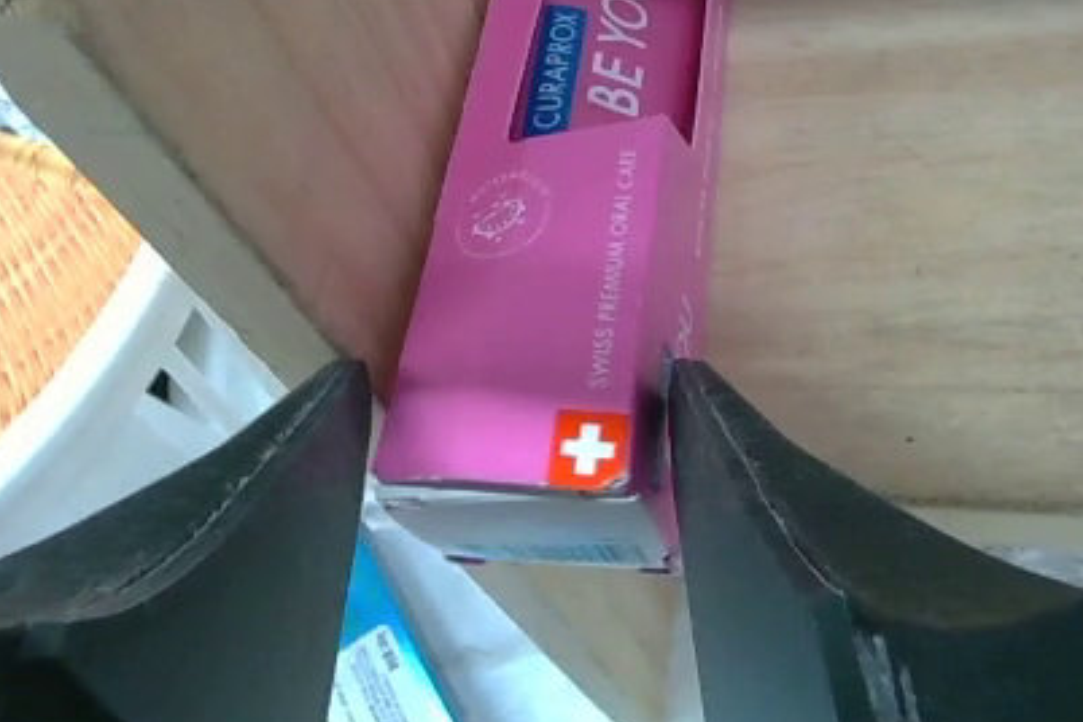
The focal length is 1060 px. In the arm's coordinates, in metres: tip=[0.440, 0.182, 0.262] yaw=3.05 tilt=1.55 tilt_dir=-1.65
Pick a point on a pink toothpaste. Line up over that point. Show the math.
Pink toothpaste: at (591, 136)
Spot straight below the gripper: (513, 388)
Offset right in the image ≈ 0.015 m
Offset up in the image ≈ 0.038 m
Image right, in the arm's axes = (cos(yaw), sin(yaw)) = (cos(3.05), sin(3.05)) = (-0.996, 0.091)
Image up, in the arm's axes = (-sin(yaw), cos(yaw)) = (-0.091, -0.996)
Move = offset right × image right + offset up × image up = 0.015 × (-0.996, 0.091) + 0.038 × (-0.091, -0.996) = (-0.018, -0.036) m
New position = tip + move = (0.440, 0.182) + (-0.018, -0.036) = (0.422, 0.146) m
Distance to move = √((-0.018)² + (-0.036)²) = 0.040 m
Lined up to begin with (within 0.02 m)? 0.040 ≥ 0.02, so no
